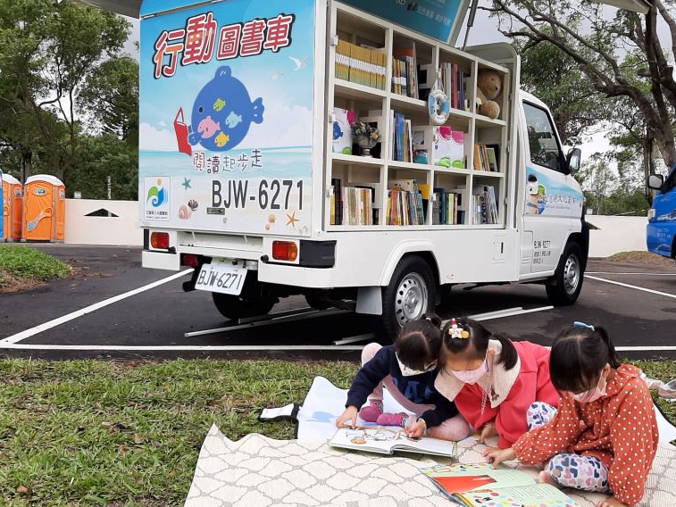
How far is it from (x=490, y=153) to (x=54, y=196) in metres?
14.5

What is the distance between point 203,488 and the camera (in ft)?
8.59

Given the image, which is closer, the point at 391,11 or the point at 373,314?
the point at 373,314

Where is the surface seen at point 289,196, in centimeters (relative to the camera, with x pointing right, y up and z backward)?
(-33, 39, -470)

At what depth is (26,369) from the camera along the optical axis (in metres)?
4.33

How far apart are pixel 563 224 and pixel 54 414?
19.6 feet

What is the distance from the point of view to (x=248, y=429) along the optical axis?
11.0ft

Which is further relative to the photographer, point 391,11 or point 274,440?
point 391,11

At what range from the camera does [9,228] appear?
57.7 ft

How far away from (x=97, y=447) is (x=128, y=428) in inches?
11.2

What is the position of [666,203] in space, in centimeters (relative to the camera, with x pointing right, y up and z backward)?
(511, 77, -1045)

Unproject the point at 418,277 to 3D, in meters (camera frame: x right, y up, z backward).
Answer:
(0.65, -0.19, -5.48)

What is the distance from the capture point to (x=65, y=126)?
2640 cm

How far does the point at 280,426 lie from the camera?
11.2 feet

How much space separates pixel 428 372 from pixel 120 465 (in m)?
1.39

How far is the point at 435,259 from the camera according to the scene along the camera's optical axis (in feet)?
18.5

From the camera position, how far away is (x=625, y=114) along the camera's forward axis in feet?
80.6

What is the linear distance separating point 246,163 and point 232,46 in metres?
0.87

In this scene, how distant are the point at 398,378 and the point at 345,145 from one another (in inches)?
85.6

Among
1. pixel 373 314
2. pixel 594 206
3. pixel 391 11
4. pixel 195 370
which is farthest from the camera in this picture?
pixel 594 206

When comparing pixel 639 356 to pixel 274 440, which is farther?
pixel 639 356

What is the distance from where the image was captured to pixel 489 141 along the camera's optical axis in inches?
259

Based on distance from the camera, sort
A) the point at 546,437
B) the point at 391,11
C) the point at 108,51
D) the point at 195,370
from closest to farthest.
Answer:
the point at 546,437 → the point at 195,370 → the point at 391,11 → the point at 108,51
